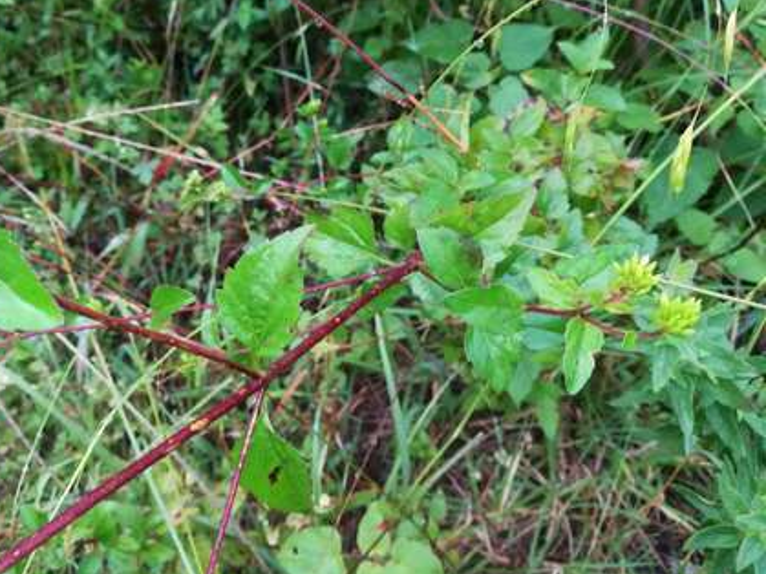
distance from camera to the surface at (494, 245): 54.6 centimetres.
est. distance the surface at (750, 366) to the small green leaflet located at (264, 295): 23.5 centimetres.
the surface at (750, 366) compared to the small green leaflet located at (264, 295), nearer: The small green leaflet located at (264, 295).
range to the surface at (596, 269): 53.7 centimetres.
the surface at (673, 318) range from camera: 50.6 centimetres.
